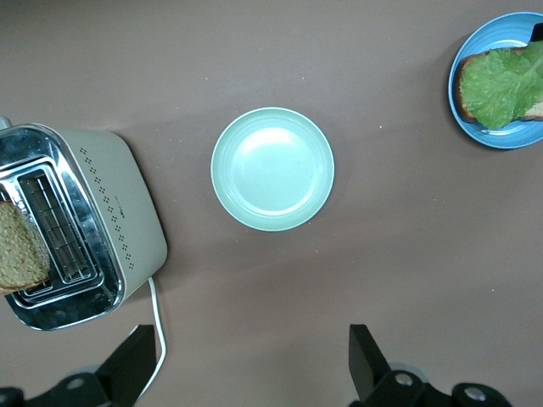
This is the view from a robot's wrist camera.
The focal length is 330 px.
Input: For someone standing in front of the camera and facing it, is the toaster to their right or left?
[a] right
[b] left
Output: a
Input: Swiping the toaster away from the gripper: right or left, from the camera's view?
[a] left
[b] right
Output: a
